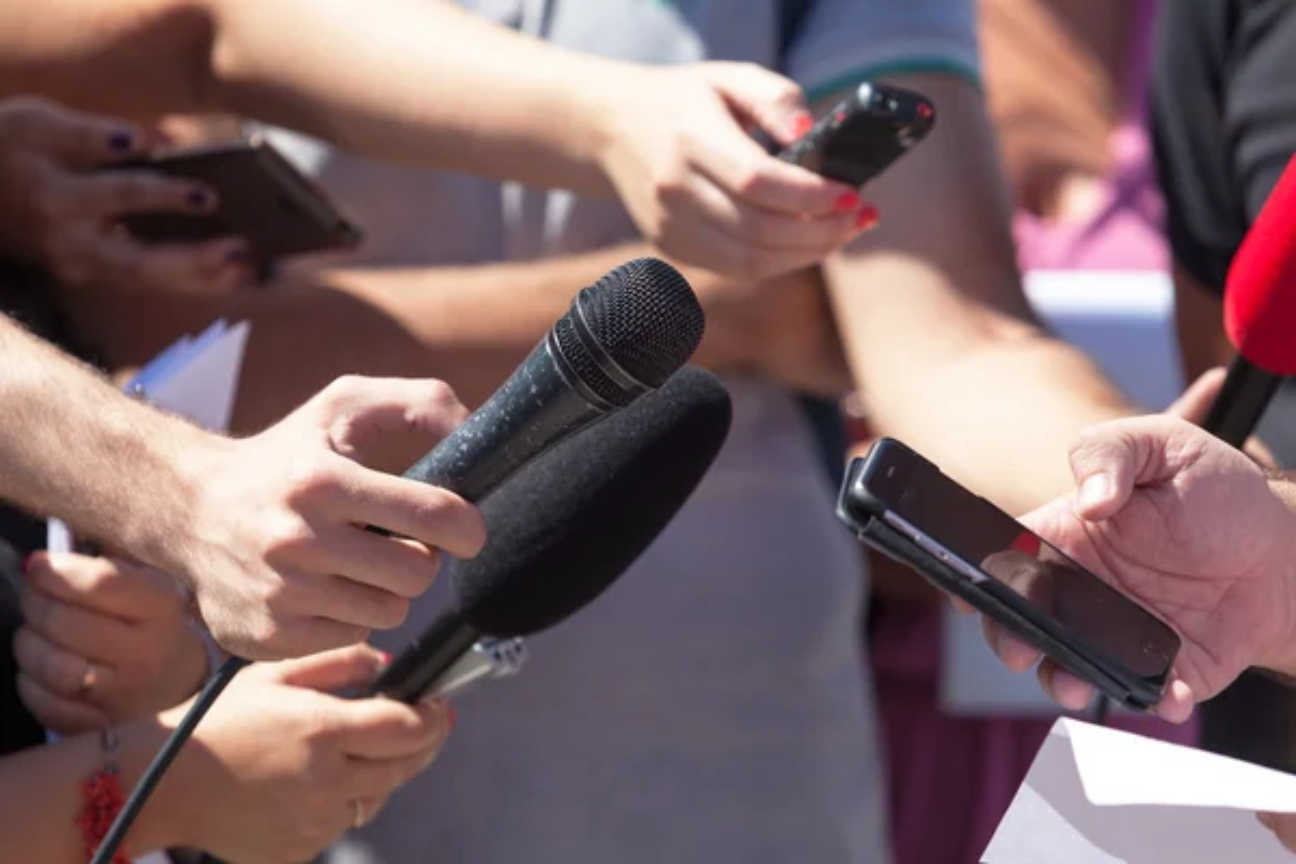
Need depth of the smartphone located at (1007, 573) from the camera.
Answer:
87.7 cm.
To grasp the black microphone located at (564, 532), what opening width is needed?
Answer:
5.1 cm.
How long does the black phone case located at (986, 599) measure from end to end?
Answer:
12.0 cm.
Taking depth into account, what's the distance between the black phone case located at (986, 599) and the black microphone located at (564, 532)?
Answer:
17.5 cm.
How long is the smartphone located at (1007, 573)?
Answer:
12.3 cm.
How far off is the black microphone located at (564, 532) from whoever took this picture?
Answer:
97.9 cm.
